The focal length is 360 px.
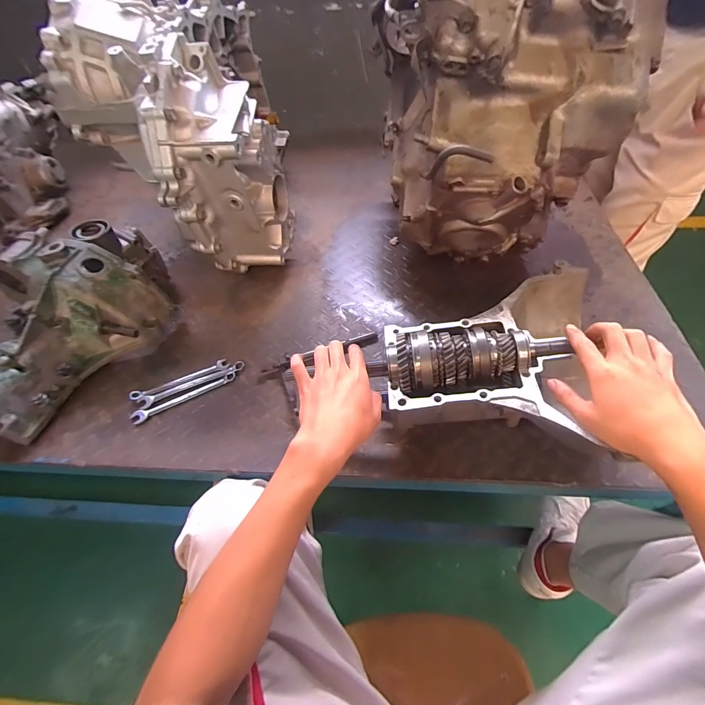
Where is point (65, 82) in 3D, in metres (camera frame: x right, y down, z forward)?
(-0.399, -0.376, 0.502)

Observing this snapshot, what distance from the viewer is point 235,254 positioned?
676 millimetres

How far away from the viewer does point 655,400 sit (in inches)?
13.15

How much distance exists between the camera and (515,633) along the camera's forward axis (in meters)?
0.910

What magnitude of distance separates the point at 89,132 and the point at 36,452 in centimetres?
48.4

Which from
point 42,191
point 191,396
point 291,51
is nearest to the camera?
point 191,396

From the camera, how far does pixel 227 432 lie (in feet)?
1.762

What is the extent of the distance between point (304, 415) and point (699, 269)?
224.1 centimetres

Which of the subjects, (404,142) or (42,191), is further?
(42,191)

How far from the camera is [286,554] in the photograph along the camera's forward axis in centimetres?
33.3

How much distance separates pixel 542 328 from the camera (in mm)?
560

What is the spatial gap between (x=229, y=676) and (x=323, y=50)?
2513 millimetres

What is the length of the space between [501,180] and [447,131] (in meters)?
0.107

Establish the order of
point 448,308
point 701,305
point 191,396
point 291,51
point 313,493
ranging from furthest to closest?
point 291,51 > point 701,305 > point 448,308 > point 191,396 > point 313,493

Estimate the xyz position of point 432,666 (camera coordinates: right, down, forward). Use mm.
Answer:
(130, 511, 585)

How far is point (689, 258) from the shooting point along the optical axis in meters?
1.739

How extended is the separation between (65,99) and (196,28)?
0.743 ft

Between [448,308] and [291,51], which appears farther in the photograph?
[291,51]

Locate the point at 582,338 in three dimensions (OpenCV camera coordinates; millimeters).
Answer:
(261, -15, 408)

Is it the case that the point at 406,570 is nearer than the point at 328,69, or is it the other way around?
the point at 406,570

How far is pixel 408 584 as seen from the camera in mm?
989

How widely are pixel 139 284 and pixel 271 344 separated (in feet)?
0.801

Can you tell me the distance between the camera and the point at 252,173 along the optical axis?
590mm
